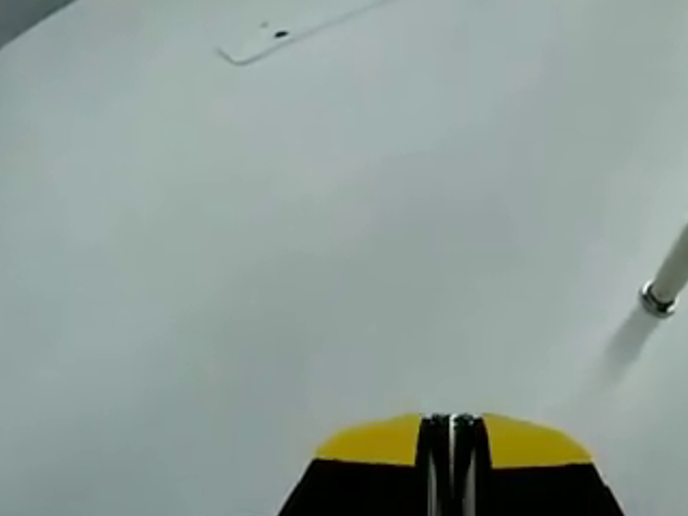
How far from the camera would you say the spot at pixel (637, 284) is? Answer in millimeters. 150
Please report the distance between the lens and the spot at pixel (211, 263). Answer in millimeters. 197
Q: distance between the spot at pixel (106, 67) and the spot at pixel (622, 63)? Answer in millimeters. 443
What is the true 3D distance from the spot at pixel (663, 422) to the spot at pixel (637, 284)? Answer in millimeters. 58
